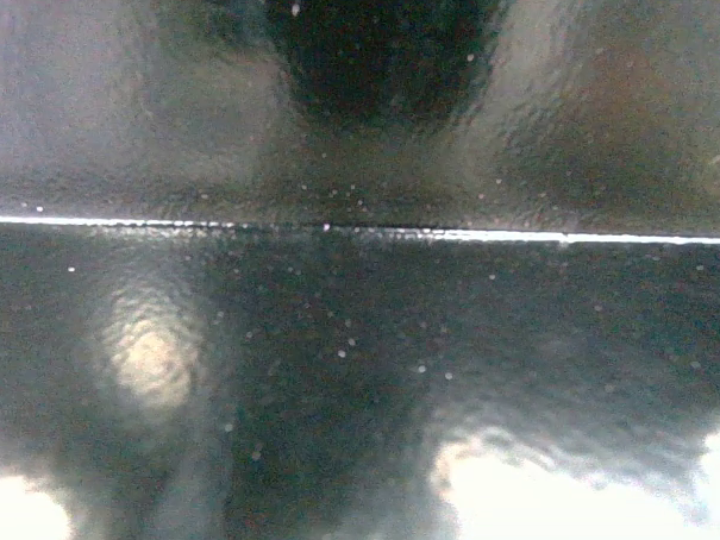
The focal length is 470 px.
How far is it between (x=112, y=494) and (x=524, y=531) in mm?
27

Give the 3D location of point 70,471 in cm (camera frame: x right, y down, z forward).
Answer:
(-1.9, 1.4, 3.0)

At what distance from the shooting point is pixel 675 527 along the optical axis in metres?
0.030

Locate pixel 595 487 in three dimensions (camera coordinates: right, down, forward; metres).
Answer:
(0.016, 0.015, 0.031)

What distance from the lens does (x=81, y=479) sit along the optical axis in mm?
30

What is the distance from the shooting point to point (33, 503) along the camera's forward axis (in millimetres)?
29

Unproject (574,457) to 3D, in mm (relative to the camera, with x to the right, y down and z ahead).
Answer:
(15, 13, 32)

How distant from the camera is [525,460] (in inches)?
1.27

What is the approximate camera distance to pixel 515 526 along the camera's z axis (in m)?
0.029

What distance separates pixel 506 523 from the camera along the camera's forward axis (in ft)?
0.097

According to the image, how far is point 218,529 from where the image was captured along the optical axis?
0.030 metres

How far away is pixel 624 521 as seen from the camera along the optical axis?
3.0cm

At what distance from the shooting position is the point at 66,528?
0.028m
